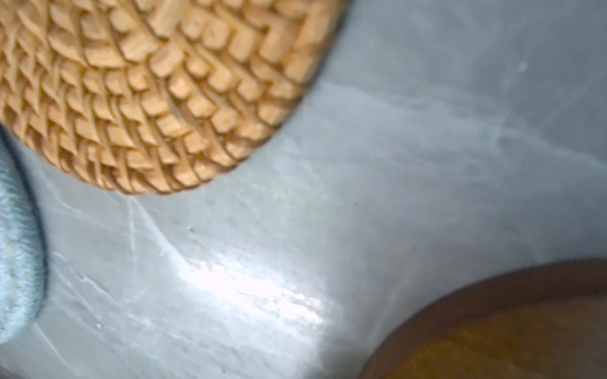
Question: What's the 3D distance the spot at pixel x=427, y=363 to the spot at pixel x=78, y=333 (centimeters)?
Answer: 11.4 centimeters

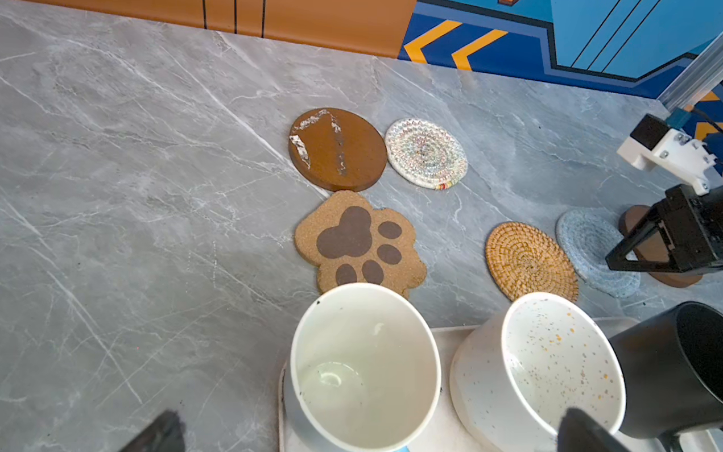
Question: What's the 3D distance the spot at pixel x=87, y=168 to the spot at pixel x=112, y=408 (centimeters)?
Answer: 19.5 centimeters

